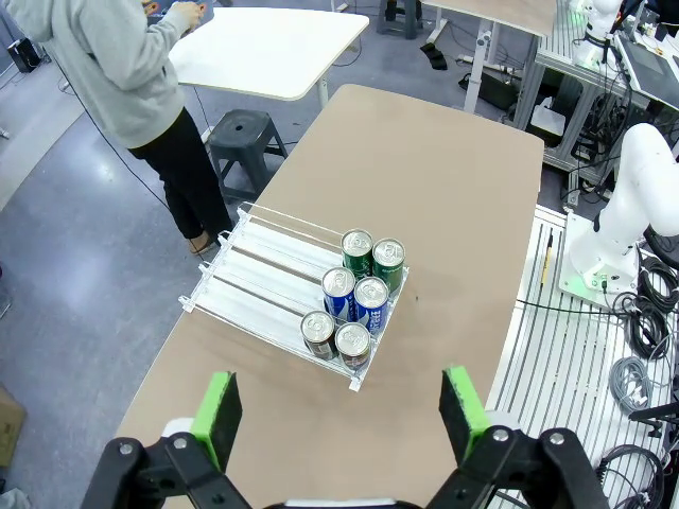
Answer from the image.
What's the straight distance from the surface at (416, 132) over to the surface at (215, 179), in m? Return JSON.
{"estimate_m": 0.82}

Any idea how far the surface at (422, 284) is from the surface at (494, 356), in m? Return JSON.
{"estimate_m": 0.19}

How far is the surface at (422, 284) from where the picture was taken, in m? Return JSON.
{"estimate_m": 0.72}

